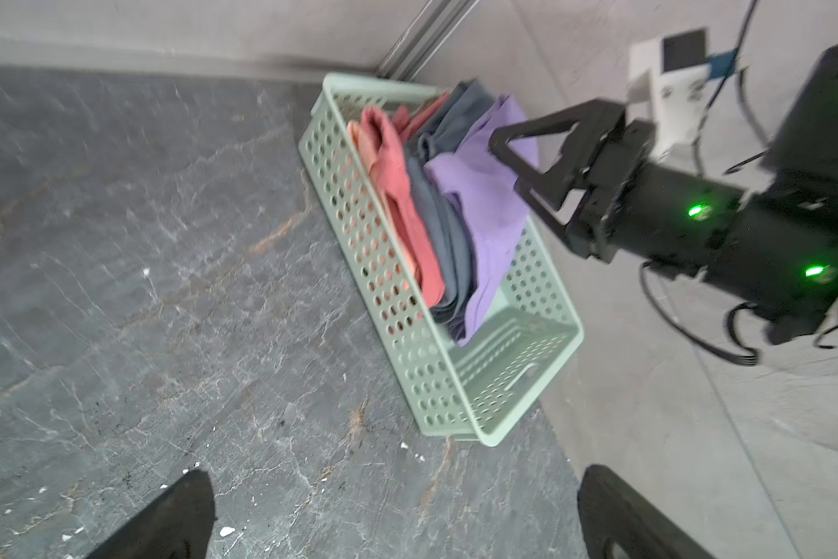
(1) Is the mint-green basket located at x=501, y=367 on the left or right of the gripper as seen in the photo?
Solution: Right for the mint-green basket located at x=501, y=367.
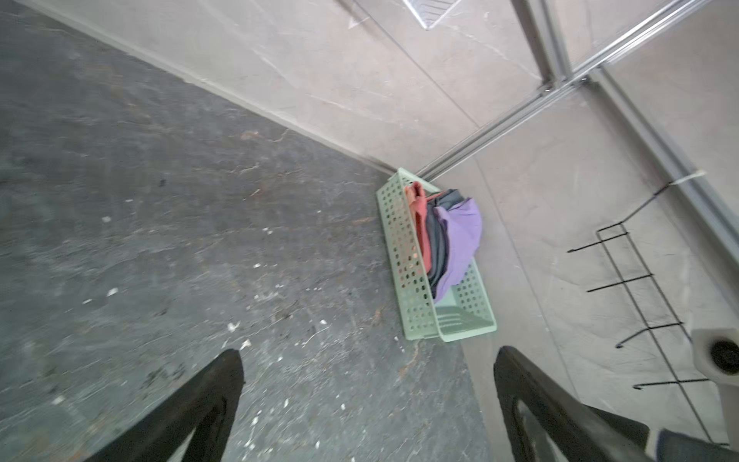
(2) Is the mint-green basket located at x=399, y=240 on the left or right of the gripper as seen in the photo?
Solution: Right for the mint-green basket located at x=399, y=240.
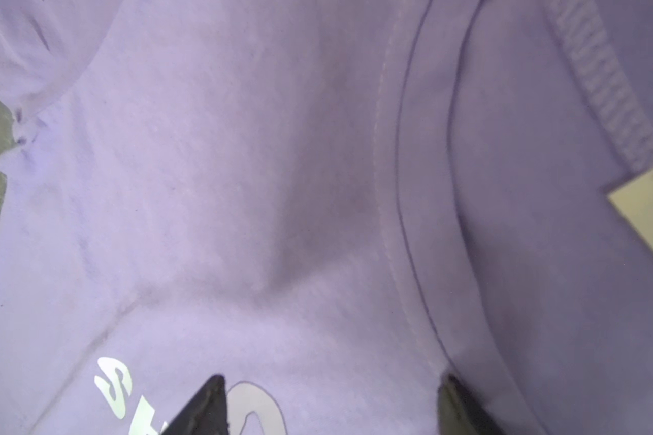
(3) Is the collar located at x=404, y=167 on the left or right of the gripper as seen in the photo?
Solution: Right for the collar located at x=404, y=167.
